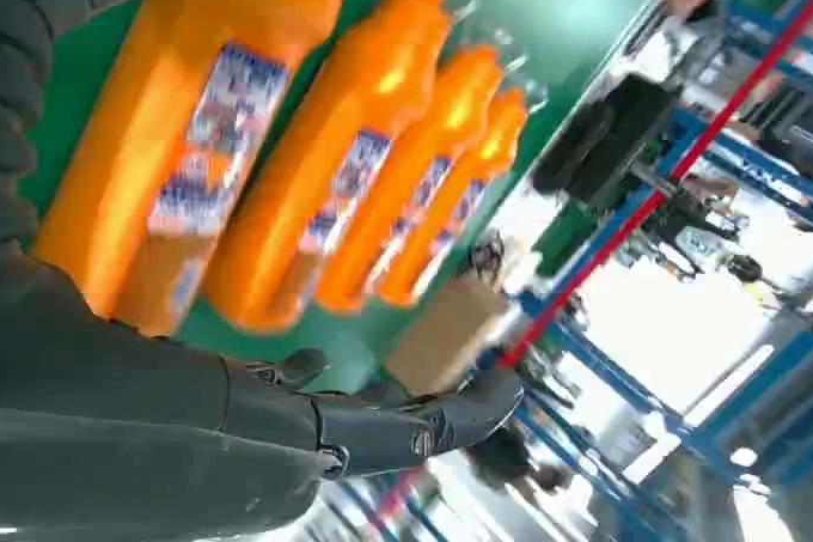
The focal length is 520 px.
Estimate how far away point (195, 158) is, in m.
0.262
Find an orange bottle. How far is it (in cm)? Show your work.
Pixel: (433, 141)
Opposite edges: (332, 310), (496, 47)
Size in the image = √((496 − 332)² + (310 − 47)²) = 310 px
True size ≈ 28.0 cm
Distance from the camera = focal length × true size / size in the image = 520 × 28.0 / 310 = 47.0 cm
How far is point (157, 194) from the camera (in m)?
0.265
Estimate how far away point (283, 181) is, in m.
0.356
